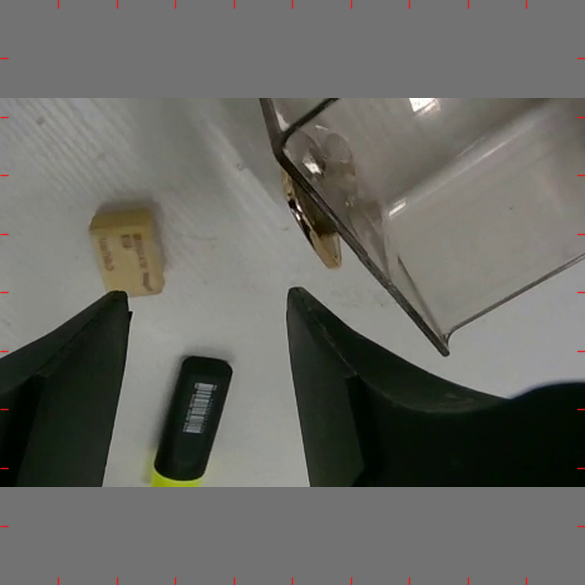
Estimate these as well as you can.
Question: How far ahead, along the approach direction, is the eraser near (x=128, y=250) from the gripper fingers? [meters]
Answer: The eraser near (x=128, y=250) is 0.033 m ahead.

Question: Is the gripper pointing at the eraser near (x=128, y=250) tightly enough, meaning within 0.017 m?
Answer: no

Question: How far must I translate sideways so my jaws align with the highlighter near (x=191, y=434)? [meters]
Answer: Best guess: 0.011 m to the left.

